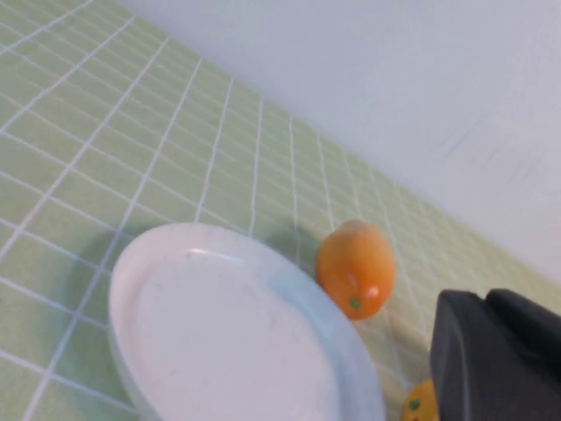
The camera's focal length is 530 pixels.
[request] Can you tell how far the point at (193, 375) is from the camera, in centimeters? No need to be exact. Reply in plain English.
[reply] The estimated depth of the point at (193, 375) from the camera is 29 cm.
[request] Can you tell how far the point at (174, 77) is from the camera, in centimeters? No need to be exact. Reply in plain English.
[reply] The estimated depth of the point at (174, 77) from the camera is 62 cm.
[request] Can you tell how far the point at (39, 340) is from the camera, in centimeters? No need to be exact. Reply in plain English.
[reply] The estimated depth of the point at (39, 340) from the camera is 25 cm.
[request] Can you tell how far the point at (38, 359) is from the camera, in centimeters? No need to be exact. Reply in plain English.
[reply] The estimated depth of the point at (38, 359) from the camera is 24 cm.
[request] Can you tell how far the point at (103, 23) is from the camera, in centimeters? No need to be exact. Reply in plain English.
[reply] The estimated depth of the point at (103, 23) from the camera is 62 cm.
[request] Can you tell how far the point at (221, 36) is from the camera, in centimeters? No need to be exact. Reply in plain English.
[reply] The estimated depth of the point at (221, 36) from the camera is 71 cm.
